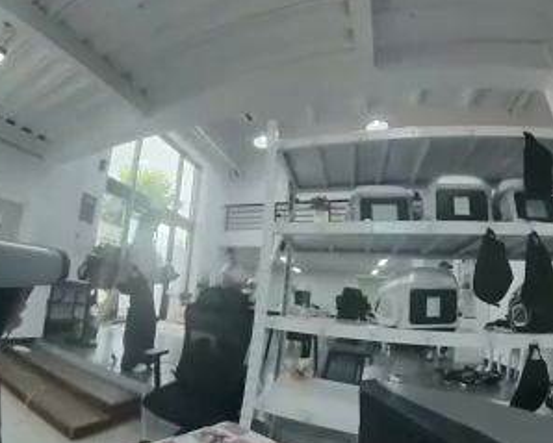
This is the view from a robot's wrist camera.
nearer to lens (pixel column 270, row 425 / pixel column 227, row 113): Pixel column 270, row 425
distance from pixel column 153, row 39 to pixel column 422, row 338: 2.41 m
deeper object, pixel column 153, row 39 vs pixel column 422, row 338: Pixel column 153, row 39
proximity winner pixel column 219, row 139 vs pixel column 130, row 379: Pixel column 130, row 379
measured depth of pixel column 212, row 303: 1.86 m
true distance pixel column 227, row 113 to pixel column 130, row 379: 2.50 m
direct distance pixel column 212, row 303–pixel column 219, row 139: 4.70 m
